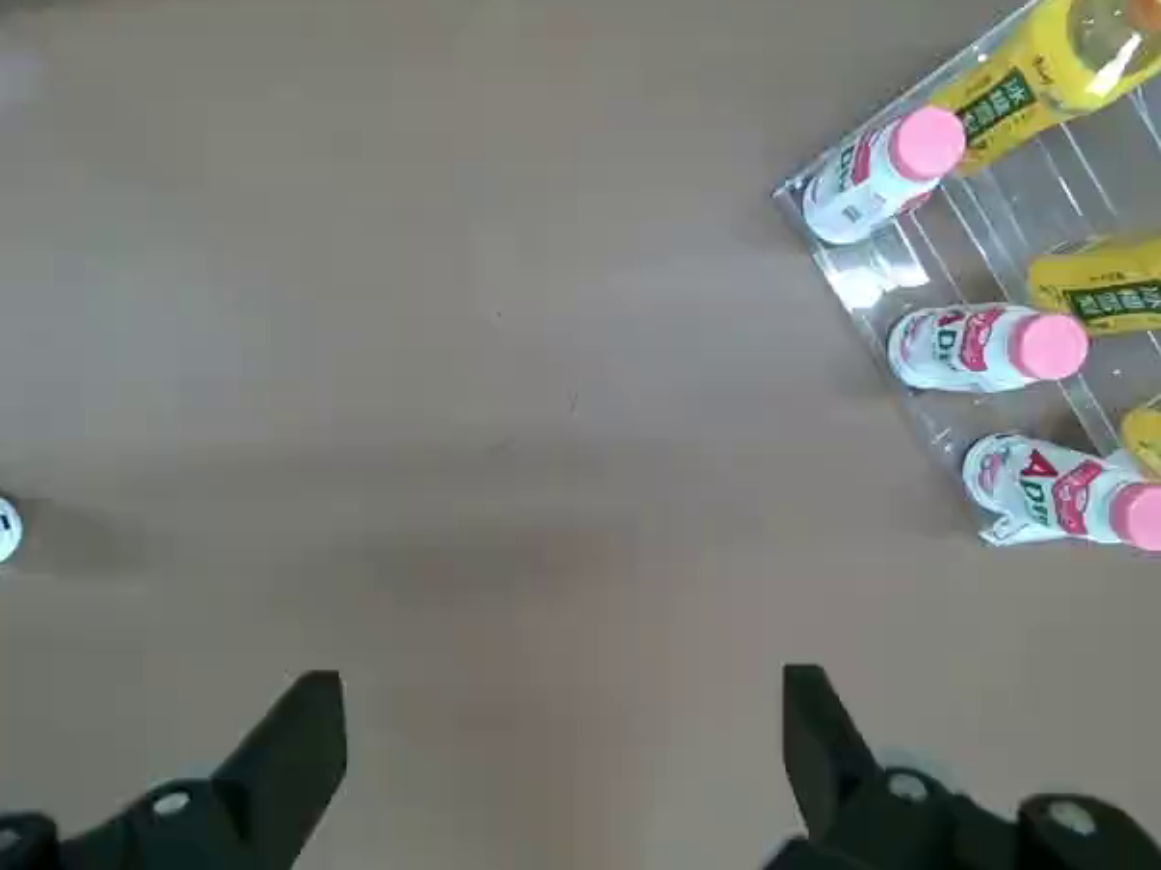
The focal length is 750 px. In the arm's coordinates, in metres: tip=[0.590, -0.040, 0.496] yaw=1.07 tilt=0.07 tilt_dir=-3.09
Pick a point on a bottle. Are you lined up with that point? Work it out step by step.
Bottle: at (888, 168)
Where the gripper would land: (623, 443)
Offset right in the picture ~ 0.162 m
Offset up in the picture ~ 0.181 m
Picture right, in the arm's axes = (cos(yaw), sin(yaw)) = (cos(1.07), sin(1.07)) = (0.480, 0.877)
Picture up, in the arm's axes = (-sin(yaw), cos(yaw)) = (-0.877, 0.480)
Move = offset right * picture right + offset up * picture up = 0.162 * (0.480, 0.877) + 0.181 * (-0.877, 0.480) = (-0.081, 0.229) m
Target = tip + move = (0.590, -0.040) + (-0.081, 0.229) = (0.509, 0.189) m
Distance to move = sqrt((-0.081)**2 + 0.229**2) = 0.243 m
Lined up (within 0.02 m)? 0.243 >= 0.02, so no
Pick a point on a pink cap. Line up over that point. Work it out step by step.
Pink cap: at (927, 139)
Where the gripper would land: (623, 443)
Offset right in the picture ~ 0.176 m
Offset up in the picture ~ 0.191 m
Picture right, in the arm's axes = (cos(yaw), sin(yaw)) = (cos(1.07), sin(1.07)) = (0.480, 0.877)
Picture up, in the arm's axes = (-sin(yaw), cos(yaw)) = (-0.877, 0.480)
Move = offset right * picture right + offset up * picture up = 0.176 * (0.480, 0.877) + 0.191 * (-0.877, 0.480) = (-0.083, 0.246) m
Target = tip + move = (0.590, -0.040) + (-0.083, 0.246) = (0.507, 0.206) m
Distance to move = sqrt((-0.083)**2 + 0.246**2) = 0.260 m
Lined up already (within 0.02 m)? 0.260 >= 0.02, so no
